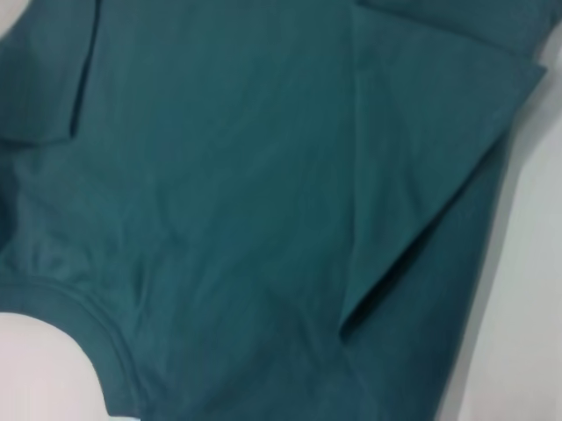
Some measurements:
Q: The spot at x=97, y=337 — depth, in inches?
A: 13.3 inches.
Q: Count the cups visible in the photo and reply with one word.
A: Zero
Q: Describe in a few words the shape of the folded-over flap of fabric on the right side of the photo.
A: Roughly triangular, with pointed corners
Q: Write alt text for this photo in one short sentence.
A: A teal piece of fabric with folded parts lies on a white surface.
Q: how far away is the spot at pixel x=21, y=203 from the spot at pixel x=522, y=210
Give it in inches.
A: 14.4 inches.
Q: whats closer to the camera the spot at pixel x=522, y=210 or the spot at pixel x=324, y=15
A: The spot at pixel x=522, y=210.
